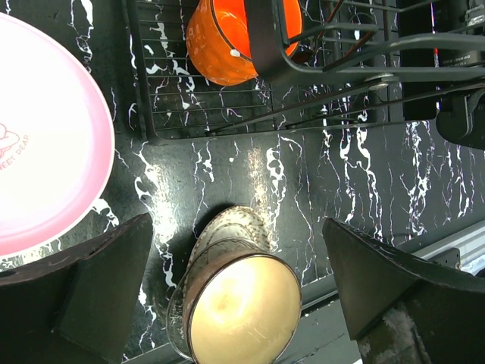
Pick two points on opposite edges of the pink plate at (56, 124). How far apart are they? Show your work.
True size ≈ 16.6 cm
Edge pixels: (57, 43), (57, 237)
Size in the image = 237 - 43 = 194 px
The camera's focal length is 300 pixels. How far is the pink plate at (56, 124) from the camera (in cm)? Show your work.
Depth = focal length × true size / size in the image = 300 × 16.6 / 194 = 25.7 cm
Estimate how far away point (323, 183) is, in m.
0.43
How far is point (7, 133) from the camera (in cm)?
25.5
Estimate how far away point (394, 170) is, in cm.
50.4
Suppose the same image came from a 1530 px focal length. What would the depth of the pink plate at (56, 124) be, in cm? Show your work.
Depth = focal length × true size / size in the image = 1530 × 16.6 / 194 = 130.9 cm
